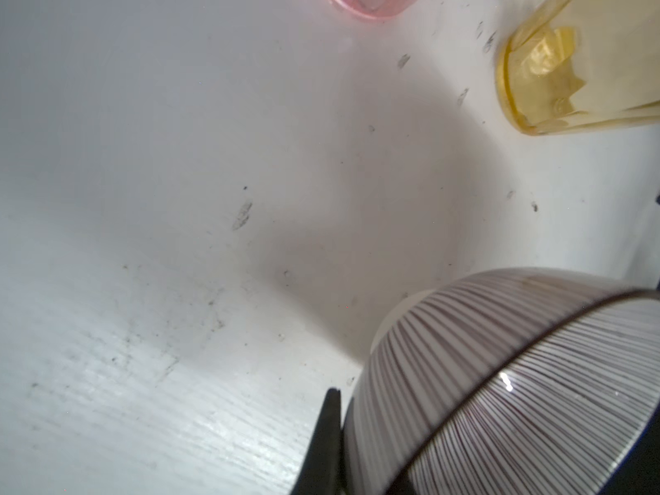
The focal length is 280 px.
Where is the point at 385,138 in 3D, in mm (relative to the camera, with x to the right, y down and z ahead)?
(29, -52, 138)

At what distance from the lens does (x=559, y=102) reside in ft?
0.43

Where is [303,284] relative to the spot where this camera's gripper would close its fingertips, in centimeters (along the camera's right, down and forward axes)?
(-1.8, -3.3, 3.7)

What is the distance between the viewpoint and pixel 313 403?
13.8 cm

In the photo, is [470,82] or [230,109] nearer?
[230,109]

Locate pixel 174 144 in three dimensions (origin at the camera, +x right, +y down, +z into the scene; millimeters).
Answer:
(-60, -38, 112)

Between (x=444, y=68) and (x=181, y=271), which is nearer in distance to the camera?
(x=181, y=271)

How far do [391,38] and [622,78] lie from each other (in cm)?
9.9

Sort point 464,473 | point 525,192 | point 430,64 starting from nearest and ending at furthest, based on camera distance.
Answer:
1. point 464,473
2. point 430,64
3. point 525,192

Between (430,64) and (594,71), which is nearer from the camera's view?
(594,71)

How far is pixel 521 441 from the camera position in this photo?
0.355ft

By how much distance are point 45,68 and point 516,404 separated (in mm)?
211

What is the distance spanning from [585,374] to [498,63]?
0.16 metres

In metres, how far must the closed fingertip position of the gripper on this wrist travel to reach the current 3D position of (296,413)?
0.05

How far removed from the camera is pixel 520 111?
152 mm

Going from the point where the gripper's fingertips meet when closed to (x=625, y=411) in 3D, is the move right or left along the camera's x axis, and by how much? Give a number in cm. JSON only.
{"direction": "right", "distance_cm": 10.3}

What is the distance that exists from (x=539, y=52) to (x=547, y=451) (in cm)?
16.8

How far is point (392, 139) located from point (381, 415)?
4.65 inches

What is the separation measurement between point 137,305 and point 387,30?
160 millimetres

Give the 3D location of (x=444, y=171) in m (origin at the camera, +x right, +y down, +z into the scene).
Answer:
(0.065, -0.040, 0.151)

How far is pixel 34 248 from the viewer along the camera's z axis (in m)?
0.10

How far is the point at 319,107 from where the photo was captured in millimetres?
127

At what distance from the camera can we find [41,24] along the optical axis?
99mm

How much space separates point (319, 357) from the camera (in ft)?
0.45

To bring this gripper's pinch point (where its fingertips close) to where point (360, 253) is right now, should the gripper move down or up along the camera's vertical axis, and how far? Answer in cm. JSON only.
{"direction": "up", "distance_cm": 4.6}

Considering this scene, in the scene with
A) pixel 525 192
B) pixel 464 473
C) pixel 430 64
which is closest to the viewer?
pixel 464 473

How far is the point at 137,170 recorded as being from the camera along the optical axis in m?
0.11
